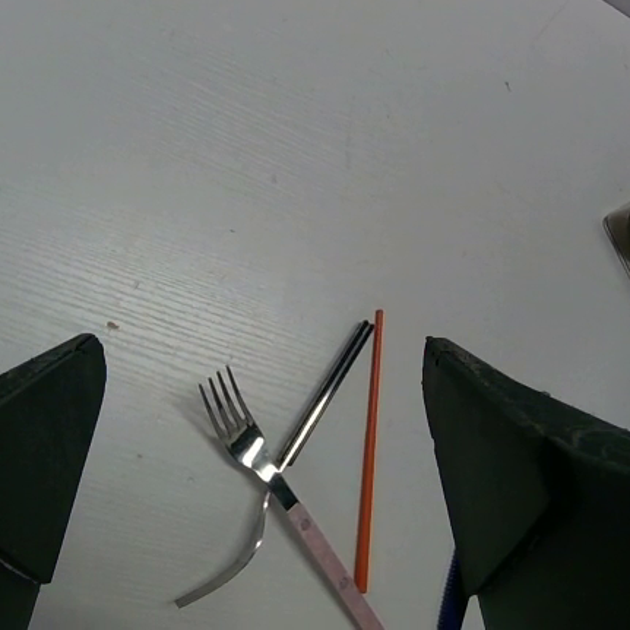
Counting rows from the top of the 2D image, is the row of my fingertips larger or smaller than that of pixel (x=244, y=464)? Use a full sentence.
The row number is smaller for the fingertips.
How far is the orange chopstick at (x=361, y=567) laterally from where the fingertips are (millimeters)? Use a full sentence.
To be in line with the orange chopstick at (x=361, y=567), the fingertips should slide 57 millimeters to the right.
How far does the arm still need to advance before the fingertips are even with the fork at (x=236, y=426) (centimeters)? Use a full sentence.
Only counting the approach direction, the fork at (x=236, y=426) is forward of the fingertip plane by 7.5 centimeters.
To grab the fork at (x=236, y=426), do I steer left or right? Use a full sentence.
With the gripper as reference, the fork at (x=236, y=426) sits to the left.
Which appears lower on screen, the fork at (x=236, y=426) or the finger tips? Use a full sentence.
In the picture, the fork at (x=236, y=426) appears lower than the finger tips.
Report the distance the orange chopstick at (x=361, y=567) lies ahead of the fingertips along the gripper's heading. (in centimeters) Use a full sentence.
The along-axis distance from the fingertips to the orange chopstick at (x=361, y=567) works out to 1.0 centimeters.
